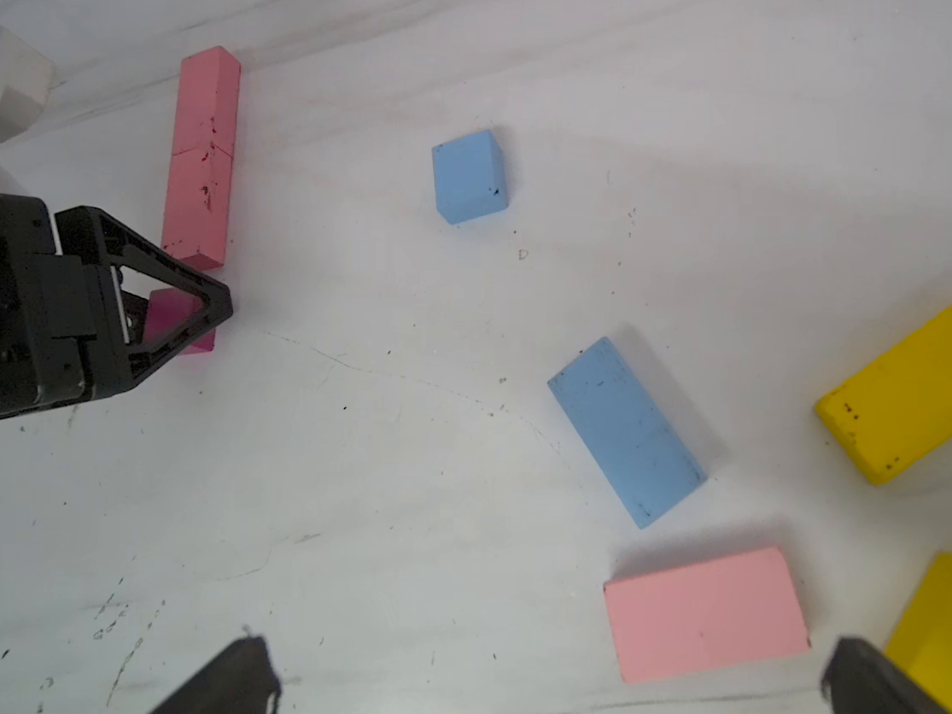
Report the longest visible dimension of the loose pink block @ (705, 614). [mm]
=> 60
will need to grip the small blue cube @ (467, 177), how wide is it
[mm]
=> 33
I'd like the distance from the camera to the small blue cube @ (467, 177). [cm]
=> 25.2
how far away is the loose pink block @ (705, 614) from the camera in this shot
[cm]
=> 18.5
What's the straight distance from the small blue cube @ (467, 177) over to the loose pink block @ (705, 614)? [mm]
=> 186
